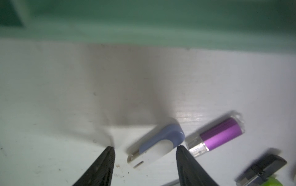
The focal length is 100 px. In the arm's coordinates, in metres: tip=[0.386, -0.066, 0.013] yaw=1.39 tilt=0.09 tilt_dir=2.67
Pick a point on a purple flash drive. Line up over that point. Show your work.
Purple flash drive: pixel (222, 134)
Spot straight below the gripper: (147, 150)
Offset right in the picture: about 0.064 m
Offset up in the picture: about 0.019 m
Picture right, in the arm's axes = (cos(yaw), sin(yaw)) = (cos(1.39), sin(1.39)) = (0.180, 0.984)
Picture up, in the arm's axes = (-sin(yaw), cos(yaw)) = (-0.984, 0.180)
Move = offset right * picture right + offset up * picture up = 0.064 * (0.180, 0.984) + 0.019 * (-0.984, 0.180) = (-0.007, 0.066) m
New position = tip + move = (0.386, -0.066) + (-0.007, 0.066) = (0.379, 0.000) m
Length of the move = sqrt((-0.007)^2 + 0.066^2) = 0.066 m
Lined up already (within 0.02 m)? 0.066 >= 0.02, so no
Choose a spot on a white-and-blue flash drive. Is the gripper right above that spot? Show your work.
White-and-blue flash drive: pixel (156, 148)
Spot straight below the gripper: (147, 150)
Offset right in the picture: about 0.008 m
Offset up in the picture: about 0.006 m
Picture right, in the arm's axes = (cos(yaw), sin(yaw)) = (cos(1.39), sin(1.39)) = (0.180, 0.984)
Picture up, in the arm's axes = (-sin(yaw), cos(yaw)) = (-0.984, 0.180)
Move = offset right * picture right + offset up * picture up = 0.008 * (0.180, 0.984) + 0.006 * (-0.984, 0.180) = (-0.004, 0.009) m
New position = tip + move = (0.386, -0.066) + (-0.004, 0.009) = (0.382, -0.057) m
Length of the move = sqrt((-0.004)^2 + 0.009^2) = 0.010 m
Lined up (within 0.02 m)? 0.010 < 0.02, so yes
